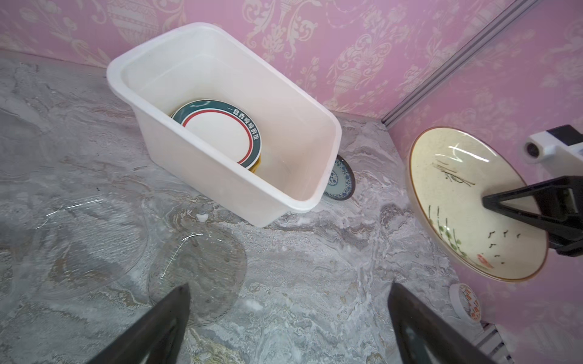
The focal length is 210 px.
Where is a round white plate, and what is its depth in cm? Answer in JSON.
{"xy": [217, 132], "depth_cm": 44.0}
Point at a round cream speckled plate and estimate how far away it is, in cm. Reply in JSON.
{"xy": [457, 195], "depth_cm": 26.5}
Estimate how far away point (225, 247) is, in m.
0.39
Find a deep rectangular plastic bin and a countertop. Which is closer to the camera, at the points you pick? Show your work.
Deep rectangular plastic bin: at (205, 170), depth ≈ 33.0 cm
Countertop: at (315, 252), depth ≈ 46.7 cm
Compare the depths: 33.0 < 46.7
Closer to the camera: deep rectangular plastic bin
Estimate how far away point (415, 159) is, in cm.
25.0
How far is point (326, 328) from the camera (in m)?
0.41
